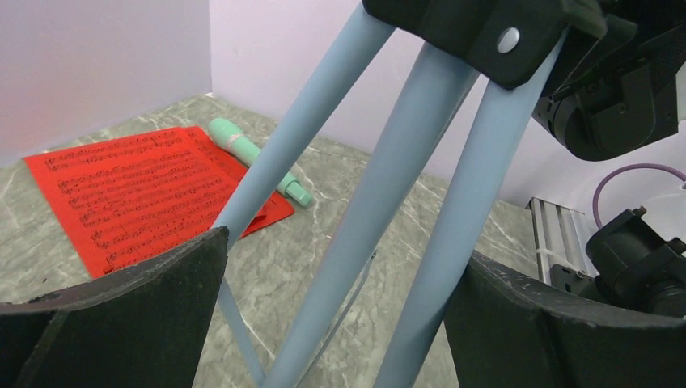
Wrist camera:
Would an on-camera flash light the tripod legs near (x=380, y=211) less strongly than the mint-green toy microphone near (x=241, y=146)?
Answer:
no
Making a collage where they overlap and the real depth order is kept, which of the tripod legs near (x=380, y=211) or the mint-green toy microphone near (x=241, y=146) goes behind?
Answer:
the mint-green toy microphone
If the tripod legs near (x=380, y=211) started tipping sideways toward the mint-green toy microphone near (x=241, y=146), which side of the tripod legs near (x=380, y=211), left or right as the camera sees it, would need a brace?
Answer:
left
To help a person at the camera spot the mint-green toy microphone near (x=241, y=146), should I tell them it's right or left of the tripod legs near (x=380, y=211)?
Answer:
left
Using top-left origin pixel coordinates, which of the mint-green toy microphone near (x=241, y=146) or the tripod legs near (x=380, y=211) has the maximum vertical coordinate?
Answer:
the tripod legs
